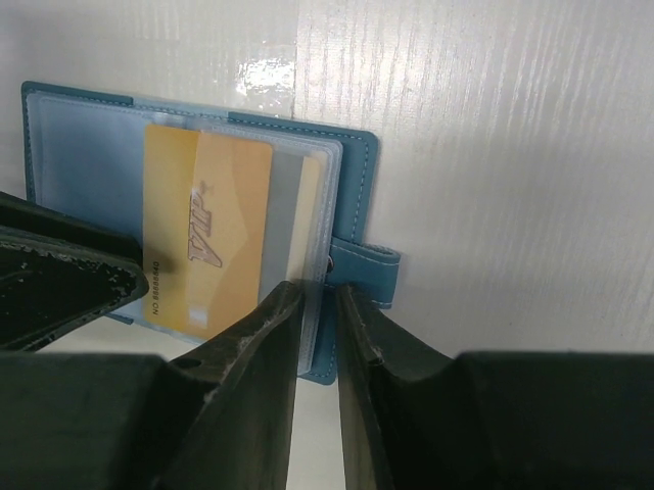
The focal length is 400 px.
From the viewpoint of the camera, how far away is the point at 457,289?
14.8 centimetres

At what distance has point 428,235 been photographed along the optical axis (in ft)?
0.480

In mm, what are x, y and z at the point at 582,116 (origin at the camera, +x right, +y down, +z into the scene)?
(82, -40, 125)

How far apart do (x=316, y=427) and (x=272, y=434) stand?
0.374ft

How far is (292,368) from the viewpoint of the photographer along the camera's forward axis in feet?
0.383

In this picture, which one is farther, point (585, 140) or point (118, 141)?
point (118, 141)

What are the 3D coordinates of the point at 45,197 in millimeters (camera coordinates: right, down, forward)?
(-127, -20, 181)

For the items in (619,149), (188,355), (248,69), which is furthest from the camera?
(248,69)

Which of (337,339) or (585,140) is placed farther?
(337,339)

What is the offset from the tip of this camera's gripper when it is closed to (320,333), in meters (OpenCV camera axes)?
(0.001, 0.018, 0.012)

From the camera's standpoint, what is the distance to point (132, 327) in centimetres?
19.3

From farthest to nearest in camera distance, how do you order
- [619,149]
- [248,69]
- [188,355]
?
1. [248,69]
2. [619,149]
3. [188,355]

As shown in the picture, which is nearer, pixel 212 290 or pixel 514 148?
pixel 514 148

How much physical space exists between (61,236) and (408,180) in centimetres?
13.4

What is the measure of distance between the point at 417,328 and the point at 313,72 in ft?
0.338

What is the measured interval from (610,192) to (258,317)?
0.386ft

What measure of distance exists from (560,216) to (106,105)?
177 mm

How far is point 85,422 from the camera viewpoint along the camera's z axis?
30 mm

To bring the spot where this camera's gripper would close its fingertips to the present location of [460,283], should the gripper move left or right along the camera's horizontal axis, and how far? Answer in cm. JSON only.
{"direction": "right", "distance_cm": 5.2}

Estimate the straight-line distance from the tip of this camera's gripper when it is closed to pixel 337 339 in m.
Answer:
0.020

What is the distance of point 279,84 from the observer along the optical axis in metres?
0.148

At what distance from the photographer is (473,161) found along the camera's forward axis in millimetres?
137

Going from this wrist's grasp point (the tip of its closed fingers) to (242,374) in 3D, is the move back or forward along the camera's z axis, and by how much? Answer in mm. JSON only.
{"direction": "back", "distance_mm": 85}

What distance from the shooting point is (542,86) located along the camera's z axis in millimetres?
126

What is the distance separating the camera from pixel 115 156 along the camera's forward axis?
165 mm

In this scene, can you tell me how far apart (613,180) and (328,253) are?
3.82 inches

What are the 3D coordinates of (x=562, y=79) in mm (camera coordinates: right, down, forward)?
(75, -51, 124)
